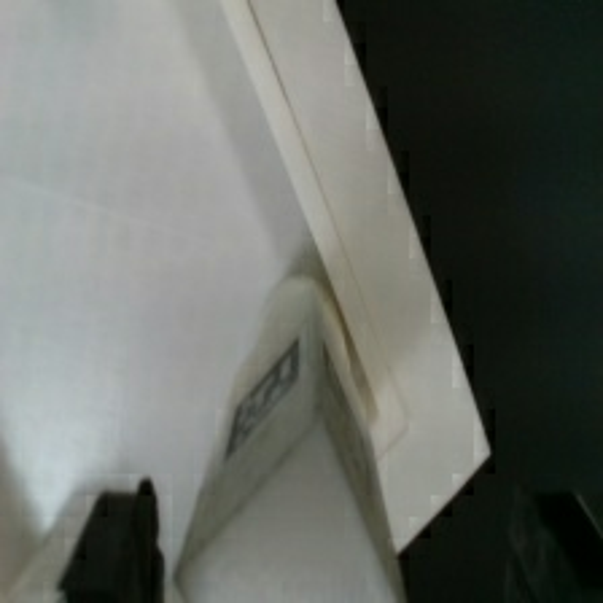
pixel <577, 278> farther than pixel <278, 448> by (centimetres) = 8.5
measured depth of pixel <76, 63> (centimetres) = 14.6
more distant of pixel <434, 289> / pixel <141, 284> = pixel <141, 284>
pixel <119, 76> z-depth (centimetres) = 14.7
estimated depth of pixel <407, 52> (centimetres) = 14.9
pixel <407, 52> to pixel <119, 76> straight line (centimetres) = 10.0
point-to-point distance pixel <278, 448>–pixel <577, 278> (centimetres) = 13.8
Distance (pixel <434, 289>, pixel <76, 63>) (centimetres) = 12.7
